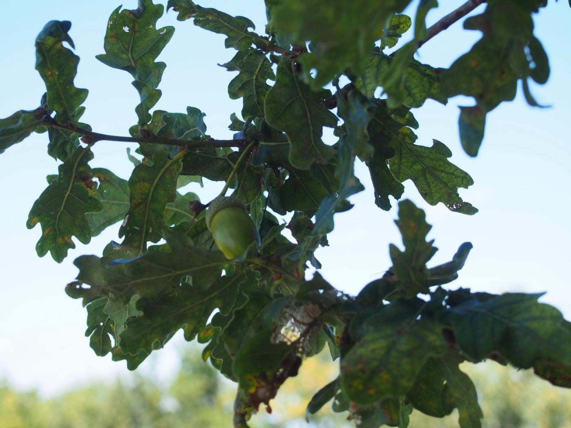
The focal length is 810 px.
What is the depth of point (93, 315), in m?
0.427
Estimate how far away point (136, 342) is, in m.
0.331
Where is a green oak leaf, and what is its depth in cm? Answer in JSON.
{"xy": [145, 273], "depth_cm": 32.7}
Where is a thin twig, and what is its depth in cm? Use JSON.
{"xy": [152, 139], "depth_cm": 38.4}
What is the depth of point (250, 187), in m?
0.405
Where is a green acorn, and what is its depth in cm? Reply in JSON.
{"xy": [231, 226], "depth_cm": 35.7}
